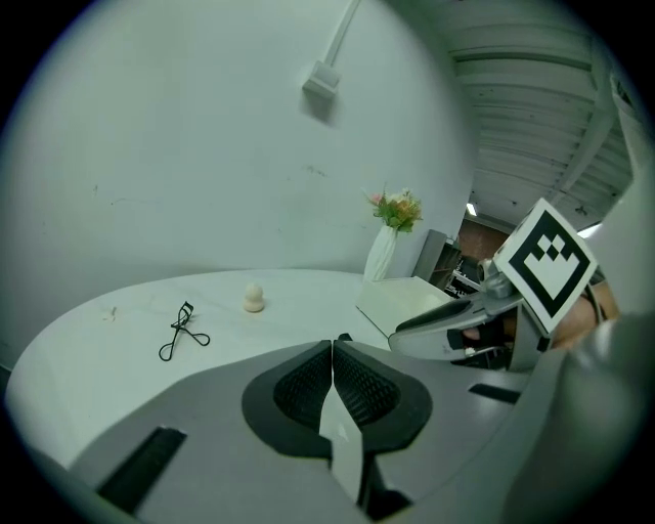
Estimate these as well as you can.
Measured from the camera, the spot at (x=299, y=299) is thirty-six centimetres away.
Of the pair the spot at (x=379, y=308) and the beige makeup sponge at (x=254, y=298), the one farther out is the spot at (x=379, y=308).
The range from the camera to the spot at (x=397, y=219) is forty centimetres.
Relative to the spot at (x=384, y=311), the spot at (x=359, y=260) is further back by thirty-six centimetres.
